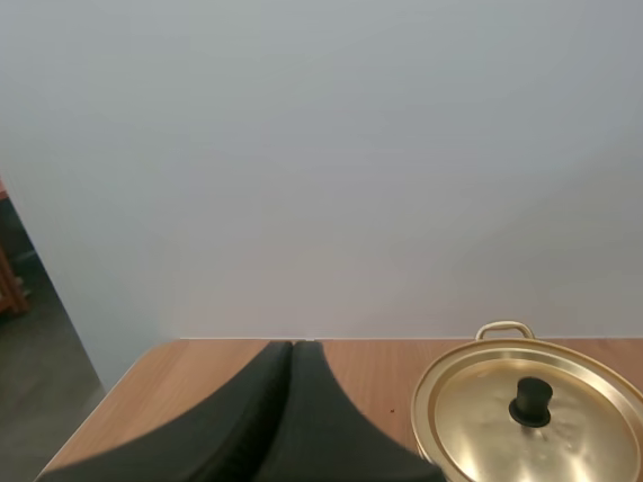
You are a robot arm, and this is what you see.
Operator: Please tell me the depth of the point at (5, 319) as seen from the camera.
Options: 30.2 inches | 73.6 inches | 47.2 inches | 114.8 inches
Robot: 73.6 inches
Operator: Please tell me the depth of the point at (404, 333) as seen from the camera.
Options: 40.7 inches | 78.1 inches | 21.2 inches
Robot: 21.2 inches
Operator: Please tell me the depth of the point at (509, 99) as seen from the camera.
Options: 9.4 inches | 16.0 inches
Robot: 16.0 inches
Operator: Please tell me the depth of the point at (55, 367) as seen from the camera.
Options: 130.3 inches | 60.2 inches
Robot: 60.2 inches
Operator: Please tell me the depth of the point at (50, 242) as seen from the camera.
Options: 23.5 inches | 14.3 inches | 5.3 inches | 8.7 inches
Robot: 23.5 inches
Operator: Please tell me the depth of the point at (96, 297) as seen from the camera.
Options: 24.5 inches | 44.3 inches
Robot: 24.5 inches
